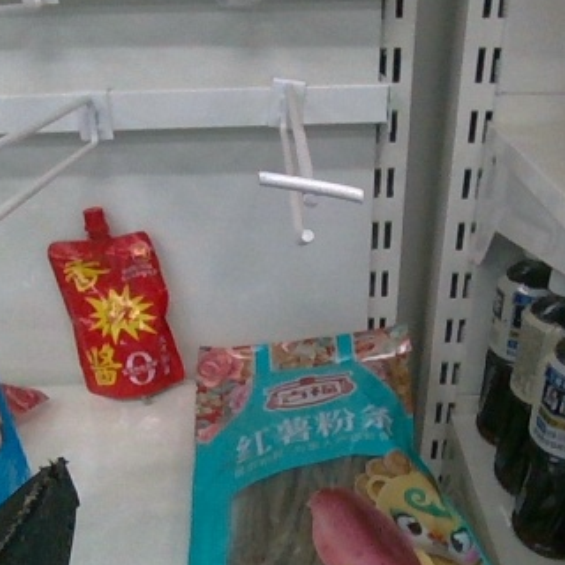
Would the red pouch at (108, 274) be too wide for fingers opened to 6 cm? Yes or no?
yes
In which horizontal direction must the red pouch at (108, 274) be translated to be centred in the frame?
right
